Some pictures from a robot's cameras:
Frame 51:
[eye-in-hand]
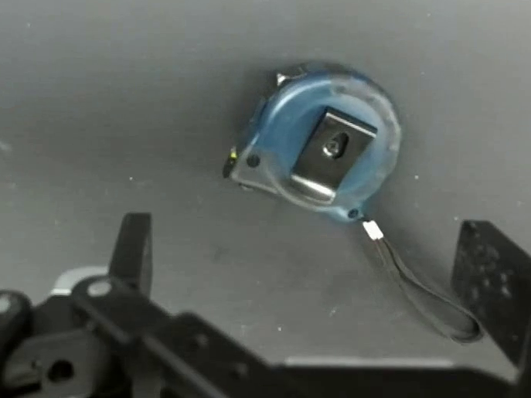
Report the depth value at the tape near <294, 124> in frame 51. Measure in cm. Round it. Close to 23 centimeters.
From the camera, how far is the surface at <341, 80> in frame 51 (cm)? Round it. About 22 centimeters.
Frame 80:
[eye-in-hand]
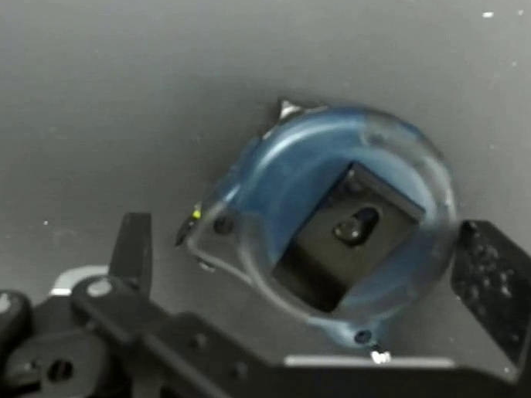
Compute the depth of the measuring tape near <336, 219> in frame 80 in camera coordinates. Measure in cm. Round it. About 14 centimeters.
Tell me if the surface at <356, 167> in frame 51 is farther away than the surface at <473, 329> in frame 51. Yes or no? No
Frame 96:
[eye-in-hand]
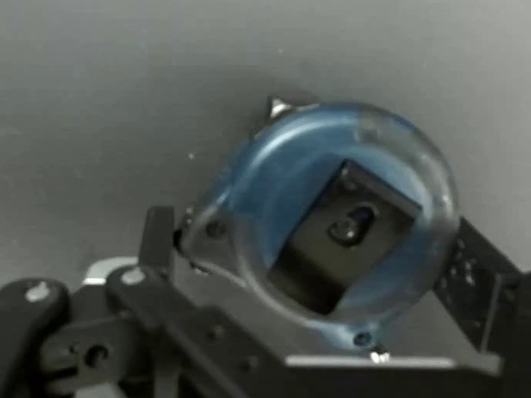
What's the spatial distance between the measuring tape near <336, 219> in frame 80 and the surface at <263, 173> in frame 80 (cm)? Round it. It's about 2 centimeters.
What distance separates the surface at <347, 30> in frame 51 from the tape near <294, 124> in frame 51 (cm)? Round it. 5 centimeters or so.
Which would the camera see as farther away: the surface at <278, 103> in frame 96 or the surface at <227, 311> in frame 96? The surface at <227, 311> in frame 96 is deeper.
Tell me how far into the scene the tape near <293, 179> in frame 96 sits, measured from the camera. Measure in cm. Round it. Close to 14 centimeters.
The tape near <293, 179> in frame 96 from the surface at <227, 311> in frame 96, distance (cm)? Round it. The distance is about 8 centimeters.
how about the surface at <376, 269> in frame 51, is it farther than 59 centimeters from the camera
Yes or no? No
